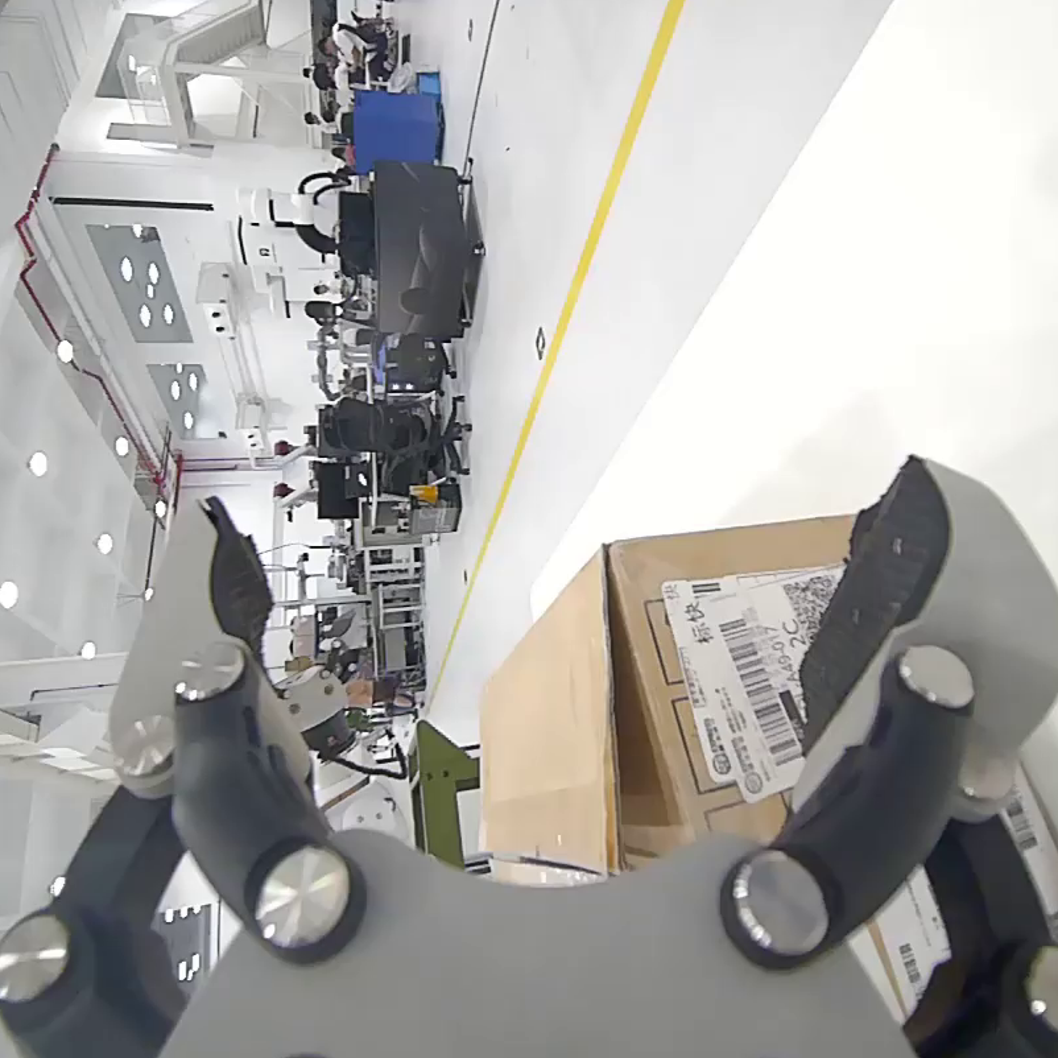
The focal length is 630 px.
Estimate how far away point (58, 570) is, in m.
5.826
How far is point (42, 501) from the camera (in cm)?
557.0
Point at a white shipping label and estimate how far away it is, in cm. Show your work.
Position in the image: (747, 666)
Edges: (750, 574), (769, 798)
Size in the image = √((769 − 750)² + (798 − 574)²) = 225 px
Real size ≈ 8.5 cm
Distance from the camera = focal length × real size ÷ size in the image = 630 × 8.5 ÷ 225 = 23.8 cm
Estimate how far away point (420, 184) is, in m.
3.507
